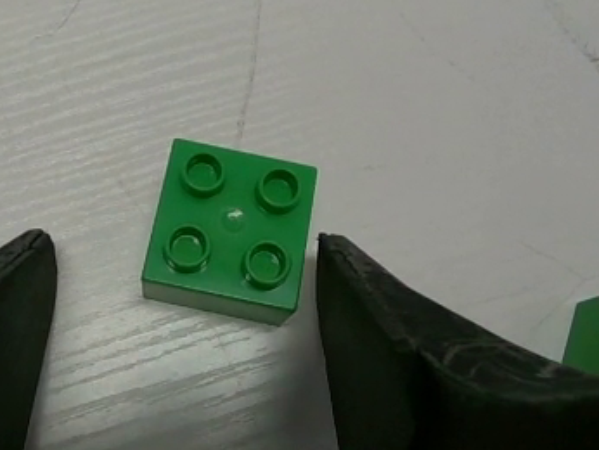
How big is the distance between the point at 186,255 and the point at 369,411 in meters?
0.050

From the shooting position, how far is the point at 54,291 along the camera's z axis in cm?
14.2

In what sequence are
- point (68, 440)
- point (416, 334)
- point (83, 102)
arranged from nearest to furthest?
point (416, 334), point (68, 440), point (83, 102)

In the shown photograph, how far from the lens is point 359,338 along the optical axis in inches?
4.28

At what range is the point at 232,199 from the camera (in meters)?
0.140

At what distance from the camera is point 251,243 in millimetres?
136

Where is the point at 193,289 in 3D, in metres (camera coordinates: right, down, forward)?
(-0.021, 0.013, 0.135)

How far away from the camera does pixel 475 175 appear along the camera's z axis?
0.572 feet

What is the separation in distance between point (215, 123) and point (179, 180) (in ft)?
0.100

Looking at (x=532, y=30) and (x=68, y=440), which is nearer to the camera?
(x=68, y=440)

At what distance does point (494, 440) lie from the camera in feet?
0.195

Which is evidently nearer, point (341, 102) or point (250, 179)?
point (250, 179)

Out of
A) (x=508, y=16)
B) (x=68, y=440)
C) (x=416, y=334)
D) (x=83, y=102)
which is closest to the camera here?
(x=416, y=334)

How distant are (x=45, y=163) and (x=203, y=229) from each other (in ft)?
0.157

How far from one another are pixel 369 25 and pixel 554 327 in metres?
0.088

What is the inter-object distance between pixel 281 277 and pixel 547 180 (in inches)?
3.21

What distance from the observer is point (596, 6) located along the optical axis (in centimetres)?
19.8

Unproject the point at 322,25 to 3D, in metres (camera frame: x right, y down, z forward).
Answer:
(0.006, -0.053, 0.179)

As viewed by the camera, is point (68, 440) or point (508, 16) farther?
point (508, 16)

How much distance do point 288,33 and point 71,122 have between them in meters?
0.061

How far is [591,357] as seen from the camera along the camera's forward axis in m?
0.155

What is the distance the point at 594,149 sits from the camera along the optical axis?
0.601 ft

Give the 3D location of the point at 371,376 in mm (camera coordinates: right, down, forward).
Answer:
(10, 22, 101)
